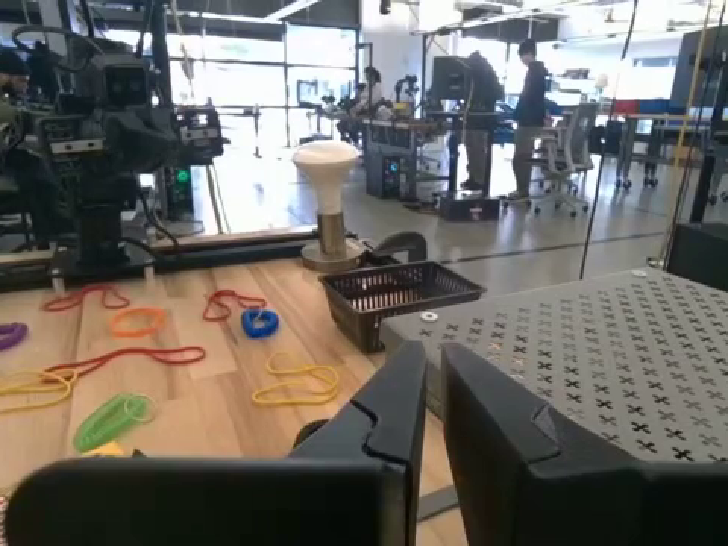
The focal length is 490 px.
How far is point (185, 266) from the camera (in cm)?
71.3
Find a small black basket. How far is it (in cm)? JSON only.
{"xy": [375, 294], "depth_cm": 58.6}
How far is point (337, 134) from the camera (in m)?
4.624
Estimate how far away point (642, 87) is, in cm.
412.2
